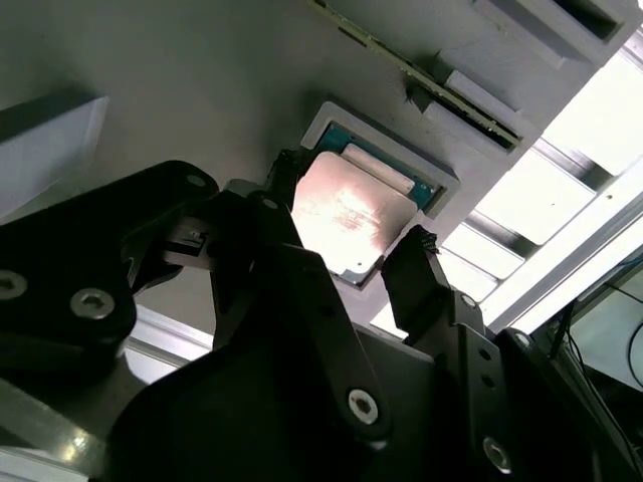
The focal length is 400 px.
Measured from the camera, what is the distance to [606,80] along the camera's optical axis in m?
0.140

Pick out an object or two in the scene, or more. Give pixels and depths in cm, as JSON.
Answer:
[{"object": "cpu", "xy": [342, 215], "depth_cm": 14.8}]

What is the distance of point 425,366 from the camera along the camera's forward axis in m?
0.088

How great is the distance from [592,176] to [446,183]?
0.223 ft

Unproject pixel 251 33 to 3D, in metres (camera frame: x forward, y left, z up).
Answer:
(0.130, 0.022, 0.068)

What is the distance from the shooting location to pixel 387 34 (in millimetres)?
129

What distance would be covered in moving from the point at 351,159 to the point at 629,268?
1.190m

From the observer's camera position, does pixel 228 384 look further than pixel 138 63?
No

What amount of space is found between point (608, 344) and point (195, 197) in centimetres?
143.6

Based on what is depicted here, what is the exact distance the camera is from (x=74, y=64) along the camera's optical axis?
0.452ft

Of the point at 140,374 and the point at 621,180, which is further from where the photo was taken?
the point at 140,374

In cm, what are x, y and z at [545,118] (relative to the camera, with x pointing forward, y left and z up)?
(14.1, -8.0, 4.3)

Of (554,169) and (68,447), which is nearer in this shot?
(68,447)

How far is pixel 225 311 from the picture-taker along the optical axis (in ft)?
0.331

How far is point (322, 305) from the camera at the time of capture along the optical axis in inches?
3.14

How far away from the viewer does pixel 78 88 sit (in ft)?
0.467

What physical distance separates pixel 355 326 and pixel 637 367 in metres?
1.557

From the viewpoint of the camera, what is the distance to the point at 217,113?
0.145 m
